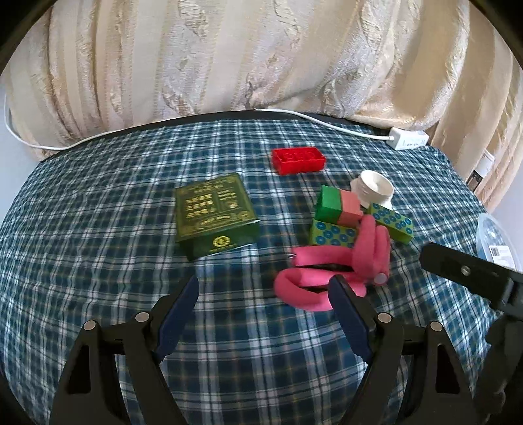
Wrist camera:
Operator: need width of the dark green box at x=216, y=219
Robot: 6.4 centimeters
Operator: Could you figure out which of the white power strip at x=404, y=139 and the dark green box at x=216, y=219 is farther away?
Robot: the white power strip
Operator: Calculate the distance from the dark green box at x=216, y=219 to the white power strip at x=404, y=139.
Robot: 42.6 centimeters
